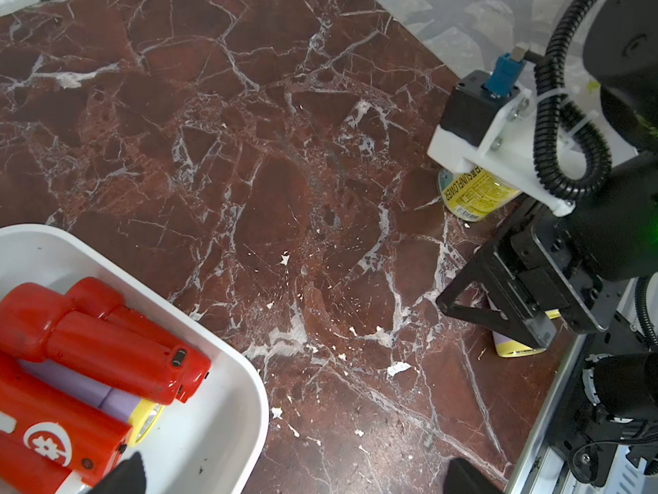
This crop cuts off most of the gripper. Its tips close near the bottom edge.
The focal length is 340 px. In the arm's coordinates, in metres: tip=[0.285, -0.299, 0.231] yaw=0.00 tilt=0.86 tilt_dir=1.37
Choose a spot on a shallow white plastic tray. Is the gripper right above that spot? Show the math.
Shallow white plastic tray: pixel (207, 433)
Spot straight below the gripper: (240, 440)
Gap right in the picture ≈ -0.025 m
Gap up in the picture ≈ 0.004 m
Picture right, in the arm's axes = (cos(yaw), sin(yaw)) = (cos(0.00), sin(0.00)) = (1.000, 0.000)
Picture up, in the arm's axes = (-sin(yaw), cos(yaw)) = (0.000, 1.000)
Move = gap right × picture right + gap up × picture up = -0.025 × (1.000, 0.000) + 0.004 × (0.000, 1.000) = (-0.025, 0.004) m
Target = tip + move = (0.285, -0.299) + (-0.025, 0.004) = (0.260, -0.295) m
Length of the move = √((-0.025)² + 0.004²) = 0.025 m
Lined up (within 0.02 m)? 0.025 ≥ 0.02, so no
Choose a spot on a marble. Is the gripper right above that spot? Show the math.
Marble: pixel (207, 126)
Spot straight below the gripper: (240, 440)
Gap right in the picture ≈ -0.052 m
Gap up in the picture ≈ 0.307 m
Picture right, in the arm's axes = (cos(yaw), sin(yaw)) = (cos(0.00), sin(0.00)) = (1.000, 0.000)
Picture up, in the arm's axes = (-sin(yaw), cos(yaw)) = (0.000, 1.000)
Move = gap right × picture right + gap up × picture up = -0.052 × (1.000, 0.000) + 0.307 × (0.000, 1.000) = (-0.052, 0.307) m
Target = tip + move = (0.285, -0.299) + (-0.052, 0.307) = (0.233, 0.008) m
Length of the move = √((-0.052)² + 0.307²) = 0.311 m
Lined up (within 0.02 m)? 0.311 ≥ 0.02, so no
